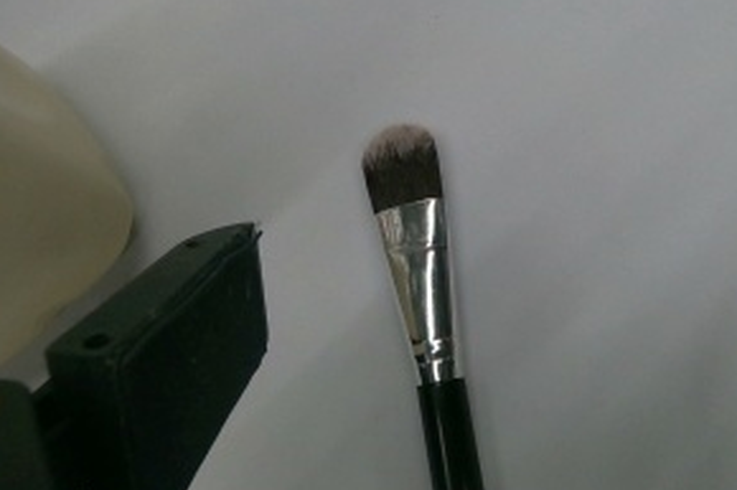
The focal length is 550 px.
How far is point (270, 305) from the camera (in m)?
0.149
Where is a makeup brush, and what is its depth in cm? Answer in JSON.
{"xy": [402, 176], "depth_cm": 14.7}
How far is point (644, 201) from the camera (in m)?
0.146
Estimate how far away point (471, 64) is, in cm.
16.1
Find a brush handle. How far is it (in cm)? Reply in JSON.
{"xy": [443, 397], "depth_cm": 13.2}
